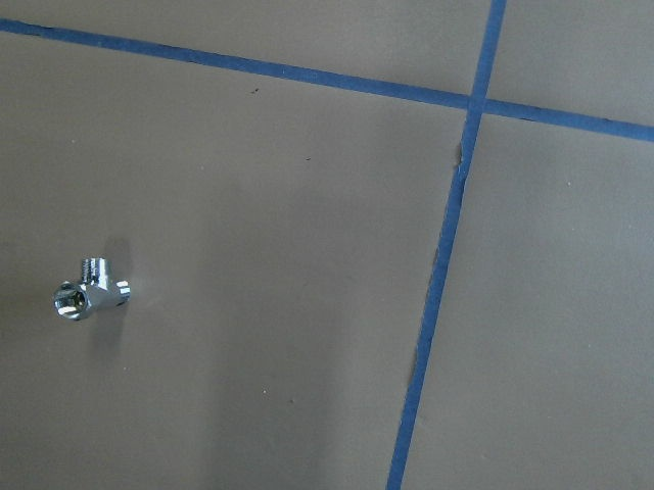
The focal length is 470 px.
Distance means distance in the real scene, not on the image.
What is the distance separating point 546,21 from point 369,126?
0.464 feet

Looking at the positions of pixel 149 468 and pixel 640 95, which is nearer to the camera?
pixel 640 95

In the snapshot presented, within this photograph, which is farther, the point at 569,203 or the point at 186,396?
the point at 186,396

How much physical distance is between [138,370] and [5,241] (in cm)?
14.9

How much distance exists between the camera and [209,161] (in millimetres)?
356

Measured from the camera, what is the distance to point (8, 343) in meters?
0.375

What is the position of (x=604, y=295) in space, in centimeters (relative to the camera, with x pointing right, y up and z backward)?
(19.1, -3.6, -32.6)

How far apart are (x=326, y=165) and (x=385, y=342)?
0.446 feet

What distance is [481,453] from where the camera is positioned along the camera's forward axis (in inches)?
13.23

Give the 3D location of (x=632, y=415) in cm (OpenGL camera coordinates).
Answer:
(21.0, -11.9, -32.5)

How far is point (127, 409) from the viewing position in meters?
0.364

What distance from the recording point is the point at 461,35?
1.101 feet

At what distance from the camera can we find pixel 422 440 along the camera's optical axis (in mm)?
340

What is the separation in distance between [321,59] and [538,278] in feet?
0.724

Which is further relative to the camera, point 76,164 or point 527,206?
point 76,164

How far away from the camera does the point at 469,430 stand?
337 mm

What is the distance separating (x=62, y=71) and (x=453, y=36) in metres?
0.298

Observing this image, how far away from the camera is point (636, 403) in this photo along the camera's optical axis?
325 millimetres

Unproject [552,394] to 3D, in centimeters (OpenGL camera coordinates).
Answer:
(15.7, -10.6, -33.1)

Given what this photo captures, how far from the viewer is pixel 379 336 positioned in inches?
13.50

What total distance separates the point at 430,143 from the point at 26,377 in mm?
361
